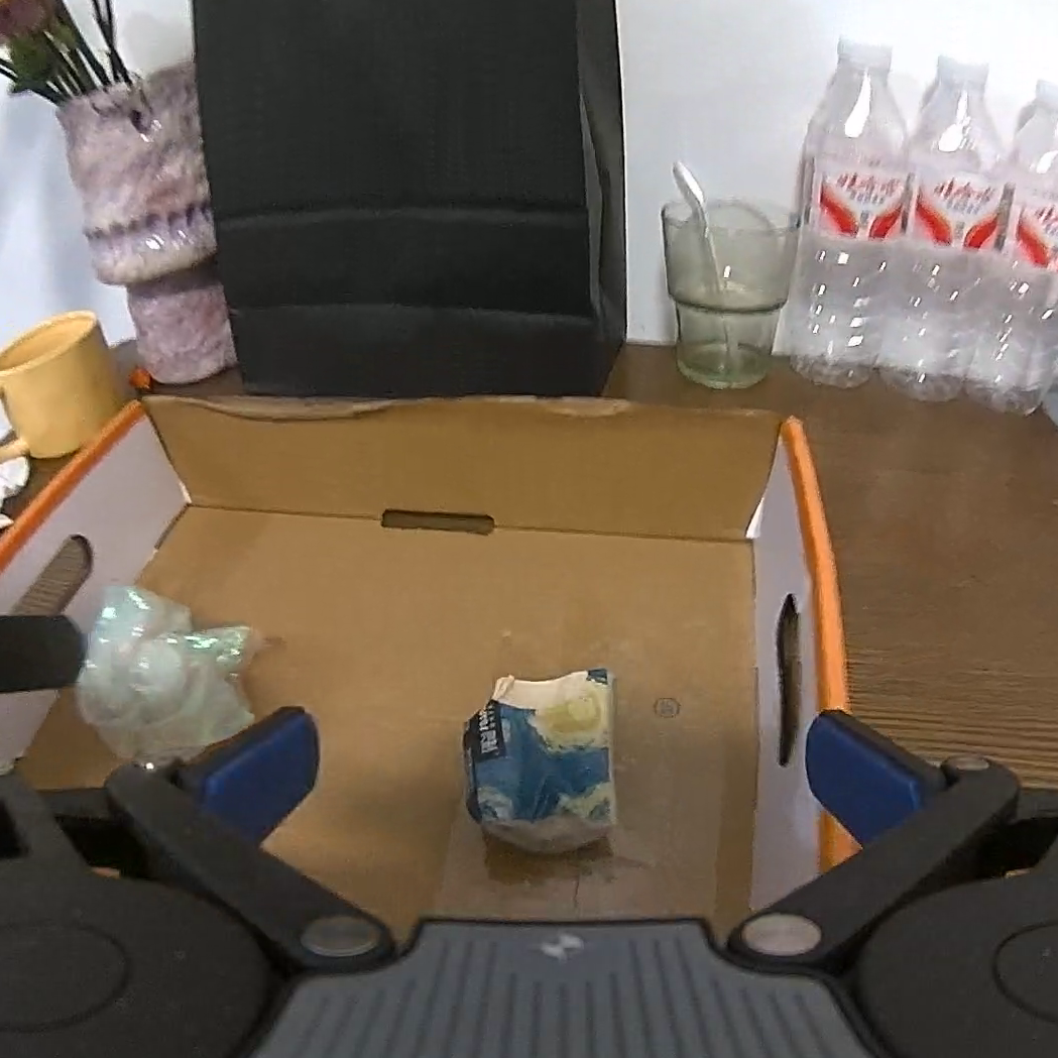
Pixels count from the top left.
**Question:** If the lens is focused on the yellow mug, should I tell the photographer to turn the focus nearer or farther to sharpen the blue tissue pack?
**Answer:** Nearer.

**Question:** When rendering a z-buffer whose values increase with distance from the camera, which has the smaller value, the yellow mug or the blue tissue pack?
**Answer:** The blue tissue pack.

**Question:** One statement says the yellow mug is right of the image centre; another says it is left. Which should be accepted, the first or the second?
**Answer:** The second.

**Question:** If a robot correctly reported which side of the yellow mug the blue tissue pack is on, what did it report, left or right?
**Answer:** Right.

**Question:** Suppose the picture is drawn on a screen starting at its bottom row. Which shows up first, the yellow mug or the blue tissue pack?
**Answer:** The blue tissue pack.

